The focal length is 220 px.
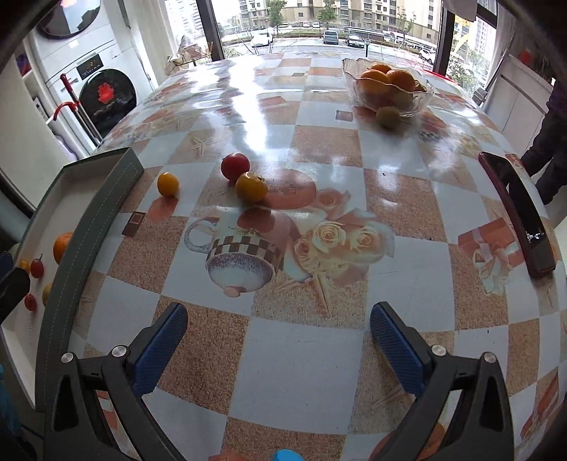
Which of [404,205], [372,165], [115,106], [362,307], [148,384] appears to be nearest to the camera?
[148,384]

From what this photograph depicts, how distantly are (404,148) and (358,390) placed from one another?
213 millimetres

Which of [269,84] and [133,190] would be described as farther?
[269,84]

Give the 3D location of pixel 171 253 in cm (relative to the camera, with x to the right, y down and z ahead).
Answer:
(-7.8, 0.8, 14.7)

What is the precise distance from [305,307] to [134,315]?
0.390 feet

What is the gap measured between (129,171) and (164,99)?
26.9 cm

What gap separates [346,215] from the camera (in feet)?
0.481

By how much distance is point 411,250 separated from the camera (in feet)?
0.417

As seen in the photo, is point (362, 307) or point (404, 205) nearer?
point (362, 307)

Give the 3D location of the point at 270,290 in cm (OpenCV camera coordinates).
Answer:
(-0.4, 2.8, 12.7)

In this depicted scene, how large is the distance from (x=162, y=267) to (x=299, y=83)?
319mm

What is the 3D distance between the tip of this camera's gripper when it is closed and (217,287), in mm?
40

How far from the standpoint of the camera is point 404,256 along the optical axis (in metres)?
0.126

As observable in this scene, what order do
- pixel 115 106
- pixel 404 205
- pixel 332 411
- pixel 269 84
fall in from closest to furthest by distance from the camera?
pixel 332 411 < pixel 404 205 < pixel 269 84 < pixel 115 106

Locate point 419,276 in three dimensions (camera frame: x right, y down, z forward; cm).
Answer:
(9.1, 2.1, 11.8)

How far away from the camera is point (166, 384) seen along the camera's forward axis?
0.331 ft

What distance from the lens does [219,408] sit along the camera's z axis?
94 mm

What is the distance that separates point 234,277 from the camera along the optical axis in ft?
0.437

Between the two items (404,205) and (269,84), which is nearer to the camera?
(404,205)

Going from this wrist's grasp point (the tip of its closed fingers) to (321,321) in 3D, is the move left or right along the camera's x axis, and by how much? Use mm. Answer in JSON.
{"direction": "right", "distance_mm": 24}

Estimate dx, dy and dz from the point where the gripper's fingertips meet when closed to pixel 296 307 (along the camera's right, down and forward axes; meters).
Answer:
(0.010, 0.000, -0.009)

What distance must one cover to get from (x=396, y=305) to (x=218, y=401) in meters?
0.118

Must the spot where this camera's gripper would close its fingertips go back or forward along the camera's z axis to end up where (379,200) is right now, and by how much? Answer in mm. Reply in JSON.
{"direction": "forward", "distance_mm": 20}

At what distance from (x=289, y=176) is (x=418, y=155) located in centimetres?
13.4

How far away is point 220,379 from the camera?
0.338ft

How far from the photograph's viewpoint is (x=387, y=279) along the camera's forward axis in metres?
0.121

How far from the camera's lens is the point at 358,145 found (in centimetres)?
18.2
